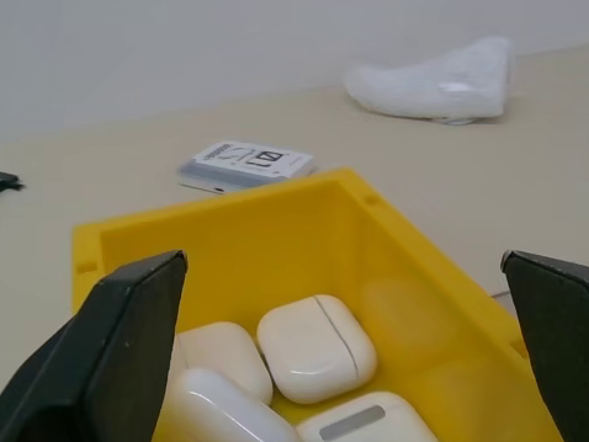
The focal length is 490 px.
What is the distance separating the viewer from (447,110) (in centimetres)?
46.5

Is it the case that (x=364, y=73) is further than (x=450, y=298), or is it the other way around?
(x=364, y=73)

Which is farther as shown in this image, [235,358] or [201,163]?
[201,163]

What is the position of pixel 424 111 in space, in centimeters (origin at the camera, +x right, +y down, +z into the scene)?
(12.7, -10.7, 47.5)

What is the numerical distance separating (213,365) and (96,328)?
0.132m

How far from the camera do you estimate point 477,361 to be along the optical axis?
0.139 metres

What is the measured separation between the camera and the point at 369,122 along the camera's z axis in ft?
1.618

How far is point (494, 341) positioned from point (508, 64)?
1.335 feet

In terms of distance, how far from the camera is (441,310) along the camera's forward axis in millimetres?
154

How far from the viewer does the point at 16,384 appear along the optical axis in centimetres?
6.1

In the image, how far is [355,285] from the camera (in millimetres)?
220

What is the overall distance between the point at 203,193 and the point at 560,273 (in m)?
0.327

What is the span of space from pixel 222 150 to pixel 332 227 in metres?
0.226

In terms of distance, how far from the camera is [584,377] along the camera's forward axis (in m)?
0.074

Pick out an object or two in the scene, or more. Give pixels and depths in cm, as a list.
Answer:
- bin [398,241]: 17.6 cm

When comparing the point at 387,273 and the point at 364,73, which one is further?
the point at 364,73

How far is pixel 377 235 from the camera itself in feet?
0.629

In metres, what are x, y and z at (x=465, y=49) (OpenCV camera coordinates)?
(0.169, -0.170, 0.483)
